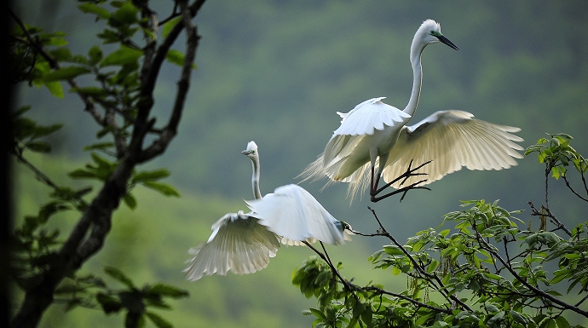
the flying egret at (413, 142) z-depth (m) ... 3.70
